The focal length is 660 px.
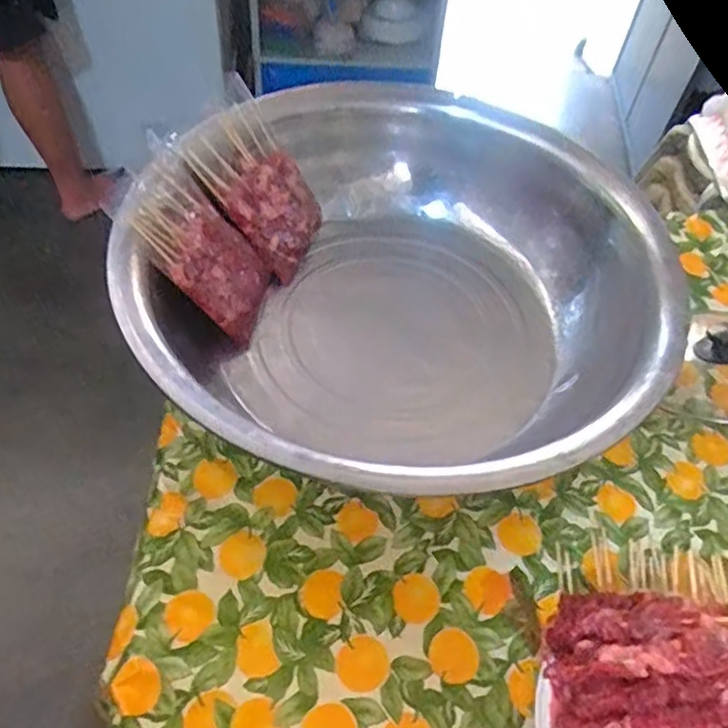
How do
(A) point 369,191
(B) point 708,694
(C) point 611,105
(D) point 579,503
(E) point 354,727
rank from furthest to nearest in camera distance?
1. (C) point 611,105
2. (A) point 369,191
3. (D) point 579,503
4. (E) point 354,727
5. (B) point 708,694

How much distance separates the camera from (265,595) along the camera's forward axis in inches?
24.24

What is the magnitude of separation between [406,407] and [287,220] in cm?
28.8

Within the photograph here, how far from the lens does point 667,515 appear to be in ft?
2.300

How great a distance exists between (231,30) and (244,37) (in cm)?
4.7

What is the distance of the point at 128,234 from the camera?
0.678 metres

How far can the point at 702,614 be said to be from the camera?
519 millimetres

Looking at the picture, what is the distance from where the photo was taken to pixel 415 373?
0.811 meters

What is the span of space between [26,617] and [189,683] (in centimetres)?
98.6

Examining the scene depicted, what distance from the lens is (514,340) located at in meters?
0.815

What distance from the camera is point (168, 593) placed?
609mm

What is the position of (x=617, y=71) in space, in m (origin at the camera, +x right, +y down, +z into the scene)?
(0.924, -1.066, 2.392)

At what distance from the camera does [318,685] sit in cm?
57.1

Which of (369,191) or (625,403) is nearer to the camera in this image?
(625,403)

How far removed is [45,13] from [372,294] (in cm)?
147.6

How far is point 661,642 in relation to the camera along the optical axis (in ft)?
1.661

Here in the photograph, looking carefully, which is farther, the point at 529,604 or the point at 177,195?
the point at 177,195

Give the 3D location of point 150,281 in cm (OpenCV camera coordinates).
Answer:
(-22.4, -8.6, 68.7)

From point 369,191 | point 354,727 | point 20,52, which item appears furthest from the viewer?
point 20,52

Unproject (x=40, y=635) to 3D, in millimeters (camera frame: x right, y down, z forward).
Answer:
(-661, 555, 1341)

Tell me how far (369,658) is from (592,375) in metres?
0.379

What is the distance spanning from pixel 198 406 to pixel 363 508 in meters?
0.212

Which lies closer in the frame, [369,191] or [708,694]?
[708,694]
